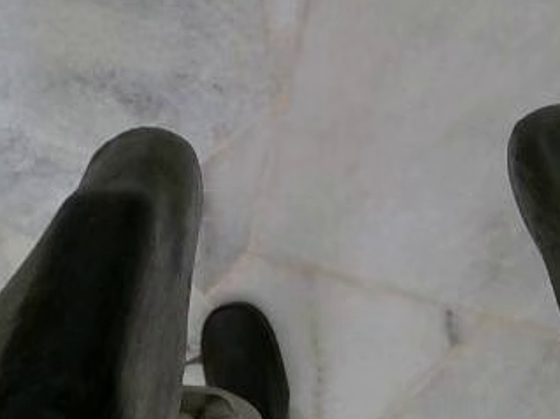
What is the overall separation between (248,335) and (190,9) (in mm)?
309

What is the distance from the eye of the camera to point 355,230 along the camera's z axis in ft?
2.163

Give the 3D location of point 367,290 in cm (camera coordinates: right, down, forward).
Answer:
(8.1, 7.3, 66.0)

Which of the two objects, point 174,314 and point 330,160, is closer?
point 174,314

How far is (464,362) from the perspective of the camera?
0.655 m

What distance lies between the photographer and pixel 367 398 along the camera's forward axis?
26.08 inches

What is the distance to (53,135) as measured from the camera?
67.6cm

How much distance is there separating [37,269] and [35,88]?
0.657m

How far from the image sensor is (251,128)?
2.177 feet

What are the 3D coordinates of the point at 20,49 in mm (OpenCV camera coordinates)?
(-252, -155, 678)

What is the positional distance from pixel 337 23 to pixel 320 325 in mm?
282

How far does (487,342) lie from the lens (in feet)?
2.143

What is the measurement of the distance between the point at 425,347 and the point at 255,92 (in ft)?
0.928

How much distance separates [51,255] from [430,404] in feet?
2.081

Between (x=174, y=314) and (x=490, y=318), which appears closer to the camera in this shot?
(x=174, y=314)

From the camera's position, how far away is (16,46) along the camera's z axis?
0.678 meters

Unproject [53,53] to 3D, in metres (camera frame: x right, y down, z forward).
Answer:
(-0.218, -0.151, 0.676)

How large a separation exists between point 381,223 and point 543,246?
22.23 inches

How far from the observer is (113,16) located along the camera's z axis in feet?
2.205

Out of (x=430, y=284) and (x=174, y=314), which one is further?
(x=430, y=284)

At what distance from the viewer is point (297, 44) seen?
660 mm
